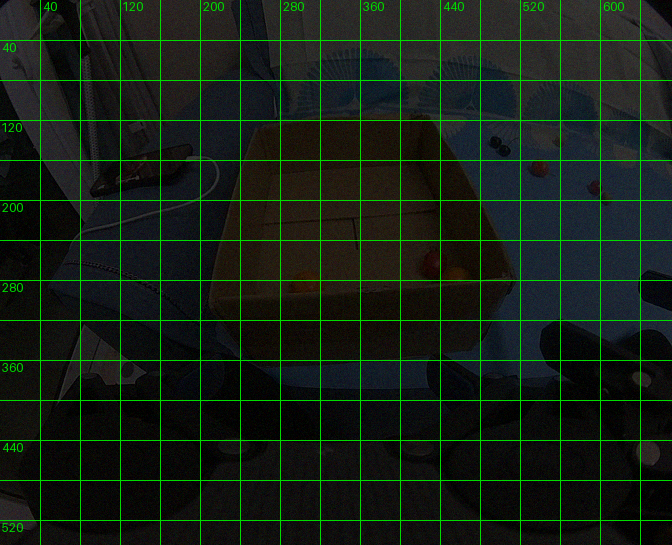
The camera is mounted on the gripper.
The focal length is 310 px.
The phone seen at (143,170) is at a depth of 35.3cm.
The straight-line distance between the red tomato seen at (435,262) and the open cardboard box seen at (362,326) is 13.4cm.
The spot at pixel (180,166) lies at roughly 34.6cm from the camera.
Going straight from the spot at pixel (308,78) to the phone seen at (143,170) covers 48.6cm.
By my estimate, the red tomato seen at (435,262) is 36.1cm from the camera.
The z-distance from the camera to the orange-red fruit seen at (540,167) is 49.8cm.
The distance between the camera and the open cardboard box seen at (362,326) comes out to 29.6cm.
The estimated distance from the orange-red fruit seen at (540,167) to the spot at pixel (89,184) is 133.2cm.
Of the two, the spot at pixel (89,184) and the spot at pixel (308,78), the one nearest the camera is the spot at pixel (308,78).
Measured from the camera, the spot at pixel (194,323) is 33.2cm away.
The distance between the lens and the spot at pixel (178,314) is 30.7cm.
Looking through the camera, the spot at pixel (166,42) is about 69.6cm away.
